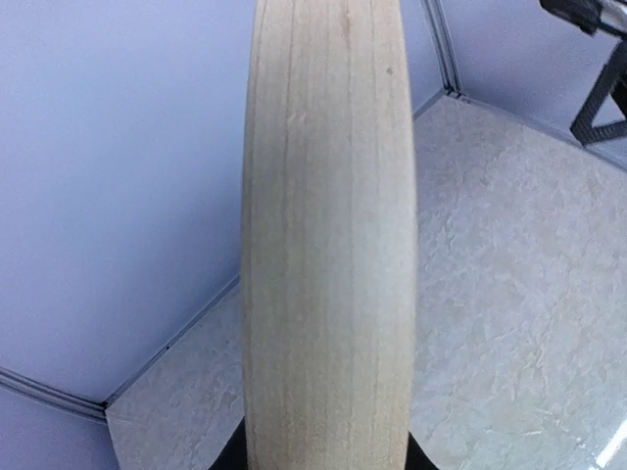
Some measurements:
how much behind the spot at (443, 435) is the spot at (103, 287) ~176 mm.
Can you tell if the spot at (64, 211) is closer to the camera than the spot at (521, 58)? Yes.
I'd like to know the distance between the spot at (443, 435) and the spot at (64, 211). ~645 mm.
